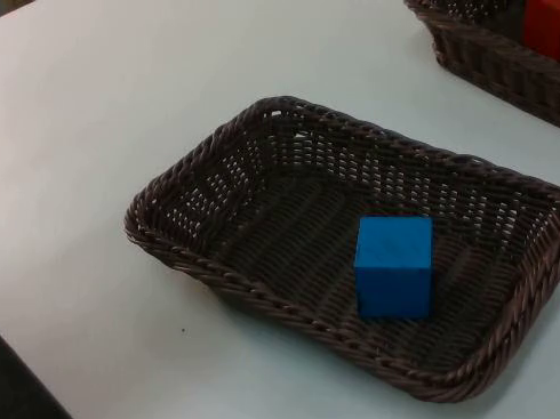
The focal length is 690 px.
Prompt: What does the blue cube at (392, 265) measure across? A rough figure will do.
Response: A grasp on the blue cube at (392, 265) requires a jaw opening of about 0.05 metres.

